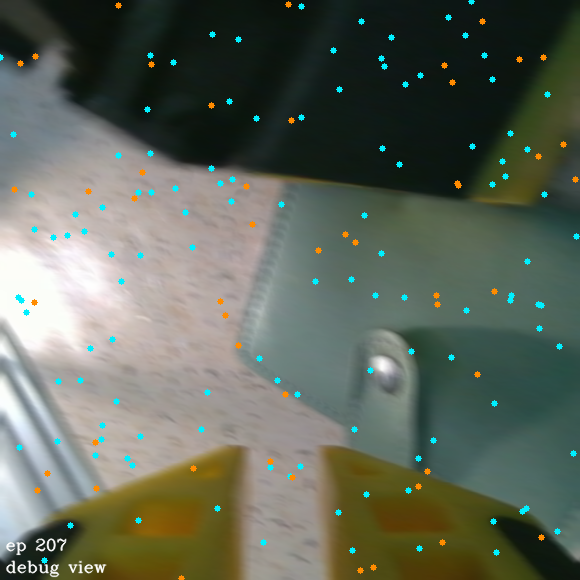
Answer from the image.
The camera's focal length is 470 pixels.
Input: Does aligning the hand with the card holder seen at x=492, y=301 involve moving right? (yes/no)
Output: yes
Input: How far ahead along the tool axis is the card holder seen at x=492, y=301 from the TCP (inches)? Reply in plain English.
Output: The along-axis distance from the fingertips to the card holder seen at x=492, y=301 works out to 1.6 in.
